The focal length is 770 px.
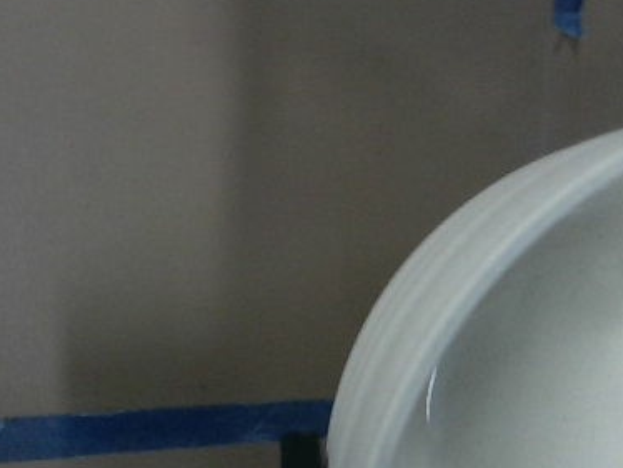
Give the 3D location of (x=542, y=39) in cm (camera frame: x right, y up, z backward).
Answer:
(5.8, 4.9, -19.7)

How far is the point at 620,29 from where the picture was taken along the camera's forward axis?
0.205 meters

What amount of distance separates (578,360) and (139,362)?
0.376ft

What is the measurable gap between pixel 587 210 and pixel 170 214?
0.336 feet

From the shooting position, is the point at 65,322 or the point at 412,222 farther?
the point at 412,222

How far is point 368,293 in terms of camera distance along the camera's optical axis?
0.626ft

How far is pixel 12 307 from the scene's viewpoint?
0.164 m

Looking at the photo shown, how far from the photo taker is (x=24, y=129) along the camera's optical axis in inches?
6.28

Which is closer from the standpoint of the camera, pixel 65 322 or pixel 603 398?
pixel 65 322

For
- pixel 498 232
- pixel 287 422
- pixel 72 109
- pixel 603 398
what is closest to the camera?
pixel 498 232

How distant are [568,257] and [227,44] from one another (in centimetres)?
10.2

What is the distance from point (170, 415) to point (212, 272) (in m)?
0.034

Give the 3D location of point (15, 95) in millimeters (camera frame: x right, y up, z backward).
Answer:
(-62, 29, -158)

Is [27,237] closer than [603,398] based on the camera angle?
Yes

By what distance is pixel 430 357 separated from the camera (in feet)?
0.405

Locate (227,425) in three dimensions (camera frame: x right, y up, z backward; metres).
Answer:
(-0.020, -0.045, -0.183)

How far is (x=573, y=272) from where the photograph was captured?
7.99 inches

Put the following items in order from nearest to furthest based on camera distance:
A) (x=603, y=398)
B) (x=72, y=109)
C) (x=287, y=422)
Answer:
1. (x=72, y=109)
2. (x=287, y=422)
3. (x=603, y=398)

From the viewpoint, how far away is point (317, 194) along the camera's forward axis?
0.601 feet

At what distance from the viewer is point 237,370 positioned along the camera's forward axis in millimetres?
182

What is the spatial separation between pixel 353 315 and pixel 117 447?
0.063 m

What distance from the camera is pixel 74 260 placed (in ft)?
0.546

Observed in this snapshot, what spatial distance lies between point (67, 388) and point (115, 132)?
58 mm
